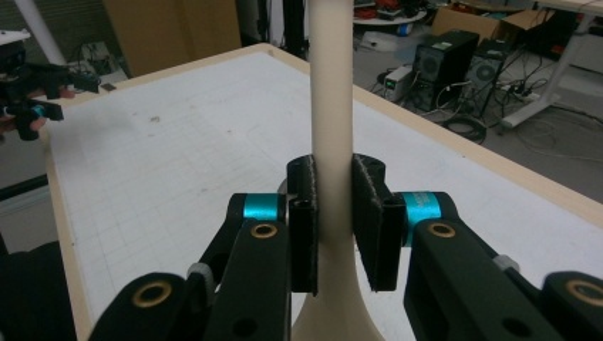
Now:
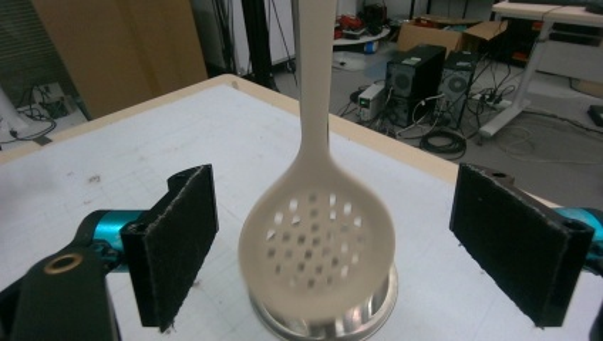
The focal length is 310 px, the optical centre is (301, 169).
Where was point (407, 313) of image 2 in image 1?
hidden
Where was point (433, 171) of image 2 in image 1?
[435, 137]
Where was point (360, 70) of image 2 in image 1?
[391, 51]
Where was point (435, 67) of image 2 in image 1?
[466, 54]
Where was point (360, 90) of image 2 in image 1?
[388, 71]
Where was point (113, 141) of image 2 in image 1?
[167, 91]
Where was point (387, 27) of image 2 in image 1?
[424, 10]
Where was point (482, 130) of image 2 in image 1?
[504, 120]
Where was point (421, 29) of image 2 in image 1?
[458, 14]
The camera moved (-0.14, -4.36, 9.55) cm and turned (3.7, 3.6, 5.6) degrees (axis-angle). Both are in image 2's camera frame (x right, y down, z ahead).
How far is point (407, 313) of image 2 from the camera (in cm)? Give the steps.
In image 1: hidden, so can't triangulate
Depth ≈ 27.5 cm
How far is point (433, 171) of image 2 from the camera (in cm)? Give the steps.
In image 1: (435, 137)
Lens distortion: small
With the camera's turn undone = (435, 137) rotated by (-3.7, -3.6, -5.6) degrees = (409, 146)
Parallax in y = 146 − 171 = -25 px
Pixels from centre = 146 − 169 = -23 px
Depth = (focal length × move down − pixels from centre × move ahead) / parallax = (310 × (-4.36) − (-23) × 9.55) / (-25) = (-1351.6 − (-219.65)) / (-25) = -1131.95 / (-25) = 45.3 cm
